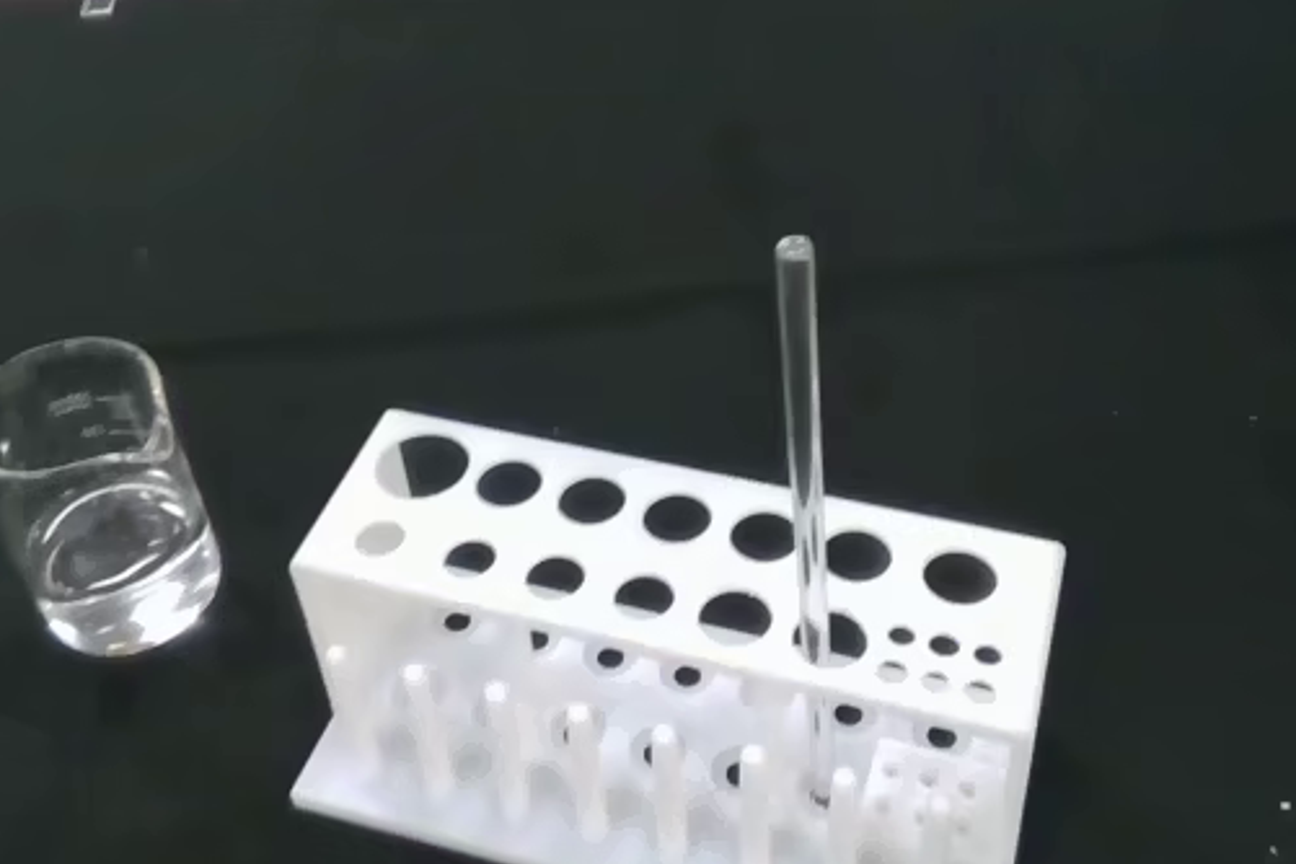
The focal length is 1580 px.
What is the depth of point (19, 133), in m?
0.832
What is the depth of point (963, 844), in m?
0.484
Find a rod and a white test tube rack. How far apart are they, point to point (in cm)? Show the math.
Rod: at (795, 254), depth ≈ 33.5 cm
White test tube rack: at (572, 684), depth ≈ 54.8 cm
Gap in the image plane ≈ 15.0 cm
Depth gap = 54.8 − 33.5 = 21.3 cm
Total distance = √(gap in the image plane² + depth gap²) = √(15.0² + 21.3²) = 26.1 cm
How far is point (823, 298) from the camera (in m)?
0.702
